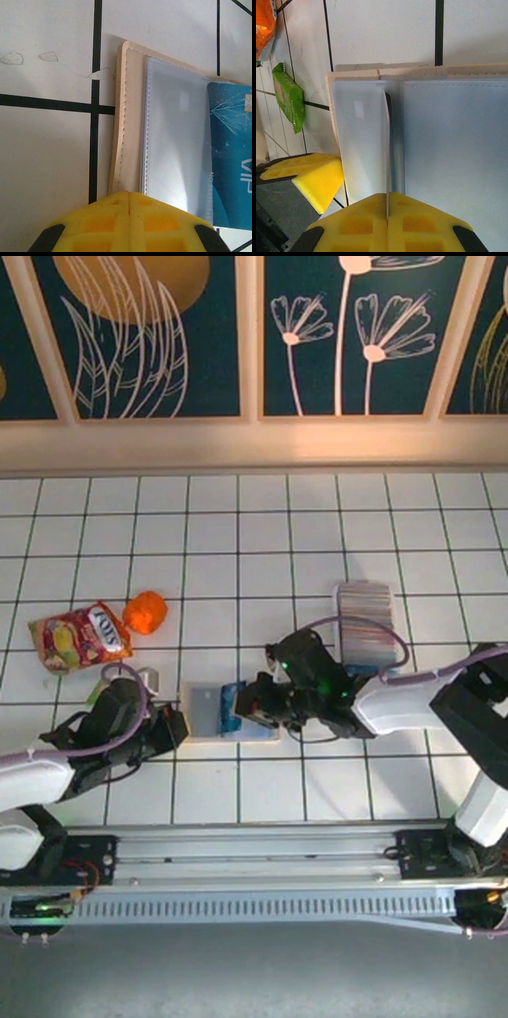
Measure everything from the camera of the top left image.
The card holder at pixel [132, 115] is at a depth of 0.10 m.
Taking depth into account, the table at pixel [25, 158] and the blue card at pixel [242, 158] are 0.11 m apart.
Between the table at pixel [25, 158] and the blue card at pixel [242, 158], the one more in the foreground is the table.
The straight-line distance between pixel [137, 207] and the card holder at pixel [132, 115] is 0.04 m.
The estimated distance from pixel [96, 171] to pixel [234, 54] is 0.15 m.
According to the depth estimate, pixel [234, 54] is 0.17 m from the camera.
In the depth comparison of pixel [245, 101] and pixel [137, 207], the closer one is pixel [137, 207].
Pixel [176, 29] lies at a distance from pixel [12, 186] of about 0.12 m.
